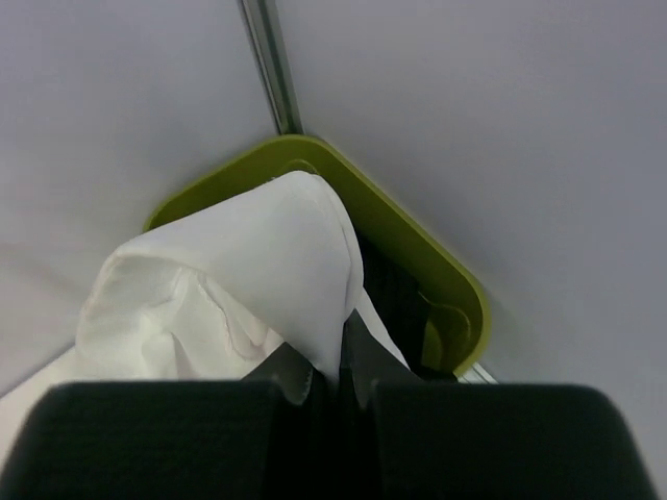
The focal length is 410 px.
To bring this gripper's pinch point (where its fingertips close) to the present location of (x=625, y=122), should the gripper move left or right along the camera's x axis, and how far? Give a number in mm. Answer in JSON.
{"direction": "right", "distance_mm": 155}

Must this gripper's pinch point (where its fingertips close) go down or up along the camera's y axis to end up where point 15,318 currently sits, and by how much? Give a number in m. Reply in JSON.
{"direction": "down", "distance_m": 0.061}

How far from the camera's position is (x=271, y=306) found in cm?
10.0

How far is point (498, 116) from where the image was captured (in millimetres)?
282

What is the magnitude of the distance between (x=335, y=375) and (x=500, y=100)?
0.834 feet

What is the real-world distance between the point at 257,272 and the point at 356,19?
1.021 ft

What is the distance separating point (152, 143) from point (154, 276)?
383 millimetres

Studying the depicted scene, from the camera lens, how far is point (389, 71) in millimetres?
347

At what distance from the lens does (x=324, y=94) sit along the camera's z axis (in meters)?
0.466

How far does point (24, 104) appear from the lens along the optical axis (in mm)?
354

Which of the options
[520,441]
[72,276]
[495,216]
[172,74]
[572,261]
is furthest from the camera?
[72,276]

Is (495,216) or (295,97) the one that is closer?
(495,216)

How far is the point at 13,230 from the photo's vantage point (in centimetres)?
42.7

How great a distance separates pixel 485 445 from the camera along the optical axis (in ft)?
0.101

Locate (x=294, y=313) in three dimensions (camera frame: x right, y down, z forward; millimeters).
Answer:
(-11, 15, 102)

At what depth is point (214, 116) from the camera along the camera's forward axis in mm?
499

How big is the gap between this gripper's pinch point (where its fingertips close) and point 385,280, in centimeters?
36.1

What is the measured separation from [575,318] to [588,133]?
181mm

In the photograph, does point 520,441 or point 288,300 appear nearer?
point 520,441

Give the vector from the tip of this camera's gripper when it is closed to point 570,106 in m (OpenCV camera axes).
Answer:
(0.136, -0.105, 0.084)

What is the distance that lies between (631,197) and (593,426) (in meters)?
0.262

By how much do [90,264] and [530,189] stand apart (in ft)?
1.716

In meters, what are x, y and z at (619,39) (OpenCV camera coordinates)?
(0.134, -0.103, 0.192)

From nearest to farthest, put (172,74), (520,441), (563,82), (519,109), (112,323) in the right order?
(520,441)
(112,323)
(563,82)
(519,109)
(172,74)

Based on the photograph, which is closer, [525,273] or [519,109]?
[519,109]

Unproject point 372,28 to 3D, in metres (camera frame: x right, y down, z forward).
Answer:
(0.028, -0.184, 0.330)

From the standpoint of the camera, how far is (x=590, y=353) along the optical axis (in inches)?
14.44
